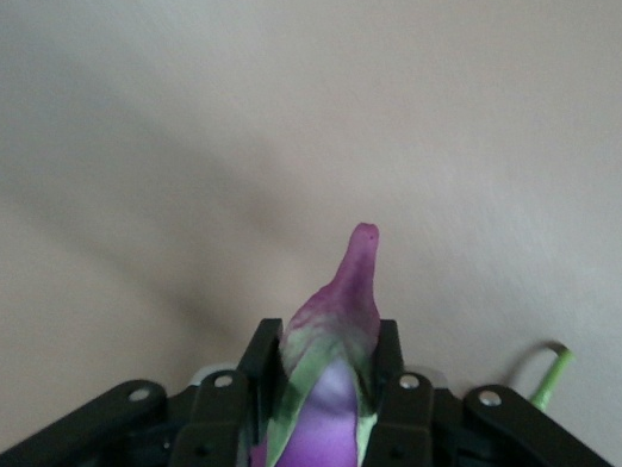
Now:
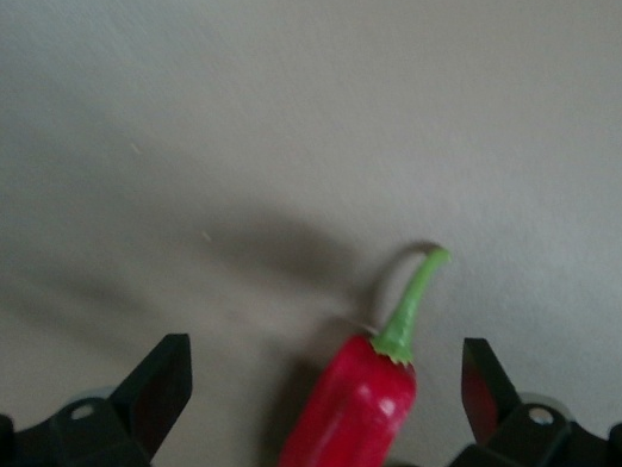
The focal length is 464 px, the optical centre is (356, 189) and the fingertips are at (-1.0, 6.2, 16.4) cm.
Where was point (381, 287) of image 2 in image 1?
[519, 376]
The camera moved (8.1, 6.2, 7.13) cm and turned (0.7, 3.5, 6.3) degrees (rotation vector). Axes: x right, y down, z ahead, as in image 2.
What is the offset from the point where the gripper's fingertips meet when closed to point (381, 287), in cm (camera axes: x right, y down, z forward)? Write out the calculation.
Same point in image 1: (519, 376)
Lens distortion: small
Corrected for the turn = (519, 376) rotated by (-0.7, -3.5, -6.3) degrees = (508, 361)
Parallax in x = 508 − 381 = 127 px
Pixels from centre = 508 − 356 = 152 px
Depth = (focal length × move right − pixels from centre × move ahead) / parallax = (464 × 8.1 − 152 × 7.13) / 127 = (3758.4 − 1083.76) / 127 = 2674.64 / 127 = 21.1 cm
Right of the camera = (x − centre x) × depth / focal length = (381 − 356) × 21.1 / 464 = 1.1 cm
Down from the camera = (y − centre y) × depth / focal length = (287 − 189) × 21.1 / 464 = 4.5 cm
From the fingertips = (right, down, depth) − fingertips = (1.1, 4.5, 21.1) − (-1.0, 6.2, 16.4) = (2.1, -1.7, 4.7) cm
Would closing now pinch that exact spot? no
